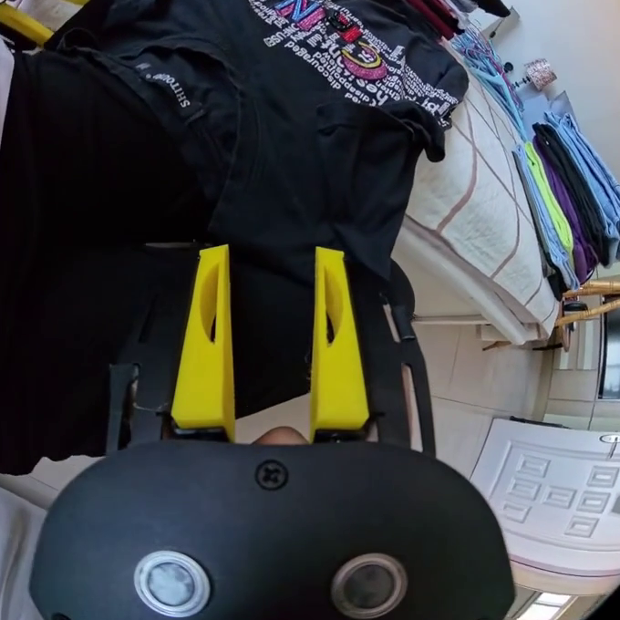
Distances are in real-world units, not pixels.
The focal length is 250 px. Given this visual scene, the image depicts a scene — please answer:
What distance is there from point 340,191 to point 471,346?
1622mm

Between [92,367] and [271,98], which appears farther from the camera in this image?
[271,98]

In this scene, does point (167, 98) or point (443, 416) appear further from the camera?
point (443, 416)

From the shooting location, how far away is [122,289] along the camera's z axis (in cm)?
15.1

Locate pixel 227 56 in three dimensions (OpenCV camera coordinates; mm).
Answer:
(-67, -227, 148)

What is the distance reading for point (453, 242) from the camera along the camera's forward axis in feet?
1.324

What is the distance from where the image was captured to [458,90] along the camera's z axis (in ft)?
1.031

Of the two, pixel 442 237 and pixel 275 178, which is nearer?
pixel 275 178

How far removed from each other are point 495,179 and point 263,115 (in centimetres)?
46.5

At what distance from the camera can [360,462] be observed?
0.051 meters

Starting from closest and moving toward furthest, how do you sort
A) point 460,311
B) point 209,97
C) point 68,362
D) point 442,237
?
point 68,362
point 209,97
point 442,237
point 460,311

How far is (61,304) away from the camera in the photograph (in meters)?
0.117

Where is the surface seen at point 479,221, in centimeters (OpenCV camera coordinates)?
(29.8, -14.3, 37.5)

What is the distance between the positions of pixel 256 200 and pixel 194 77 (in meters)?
0.127

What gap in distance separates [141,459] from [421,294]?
911 mm

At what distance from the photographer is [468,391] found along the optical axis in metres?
1.440

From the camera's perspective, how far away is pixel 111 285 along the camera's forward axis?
0.147 m

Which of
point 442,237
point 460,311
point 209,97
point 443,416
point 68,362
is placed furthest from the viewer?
point 443,416

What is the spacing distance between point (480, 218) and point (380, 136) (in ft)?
0.923

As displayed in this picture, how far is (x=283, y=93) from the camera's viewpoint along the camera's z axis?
176mm

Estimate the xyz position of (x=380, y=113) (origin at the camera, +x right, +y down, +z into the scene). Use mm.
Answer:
(73, -180, 192)

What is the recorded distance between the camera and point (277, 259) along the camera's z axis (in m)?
0.198

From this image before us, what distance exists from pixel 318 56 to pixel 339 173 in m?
0.158
